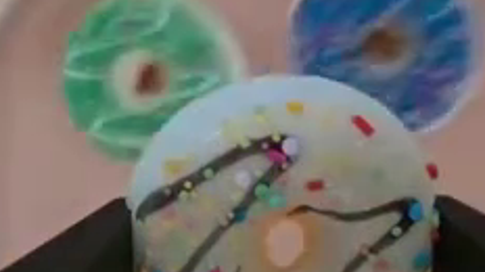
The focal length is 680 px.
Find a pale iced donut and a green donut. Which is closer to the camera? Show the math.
Pale iced donut: pixel (283, 178), depth ≈ 9.7 cm
Green donut: pixel (151, 47), depth ≈ 17.7 cm
Comparison: 9.7 < 17.7
Closer: pale iced donut
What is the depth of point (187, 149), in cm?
10.0
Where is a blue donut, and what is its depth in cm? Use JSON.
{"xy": [379, 15], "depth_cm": 16.6}
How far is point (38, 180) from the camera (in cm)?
19.8
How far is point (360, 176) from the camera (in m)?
0.097
